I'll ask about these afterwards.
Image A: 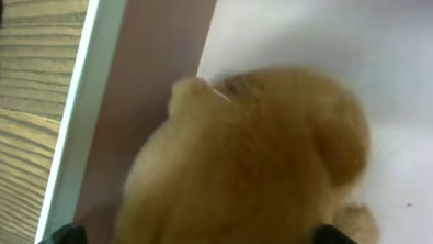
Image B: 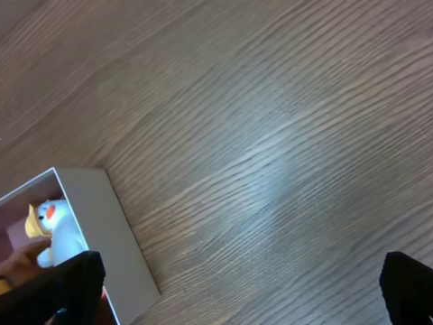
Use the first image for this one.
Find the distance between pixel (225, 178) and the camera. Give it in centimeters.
Pixel (225, 178) sits 9.4cm from the camera.
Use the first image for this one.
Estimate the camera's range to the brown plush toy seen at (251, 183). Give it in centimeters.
Measured from the camera, the brown plush toy seen at (251, 183) is 9.4cm away.
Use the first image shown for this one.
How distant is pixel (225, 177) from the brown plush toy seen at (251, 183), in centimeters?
The estimated distance from pixel (225, 177) to the brown plush toy seen at (251, 183) is 0.7cm.
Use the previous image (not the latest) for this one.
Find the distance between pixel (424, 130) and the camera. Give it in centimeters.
Pixel (424, 130) appears at a camera distance of 15.2cm.
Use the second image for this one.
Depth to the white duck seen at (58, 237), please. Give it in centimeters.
The camera sees the white duck seen at (58, 237) at a depth of 35.9cm.
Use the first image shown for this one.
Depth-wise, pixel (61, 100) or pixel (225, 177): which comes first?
Looking at pixel (61, 100) and pixel (225, 177), the camera sits closer to pixel (225, 177).
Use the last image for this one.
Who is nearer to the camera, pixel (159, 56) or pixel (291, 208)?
When pixel (159, 56) and pixel (291, 208) are compared by distance to the camera, the closer is pixel (291, 208).
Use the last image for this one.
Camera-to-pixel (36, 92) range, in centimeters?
The camera sees pixel (36, 92) at a depth of 46.9cm.
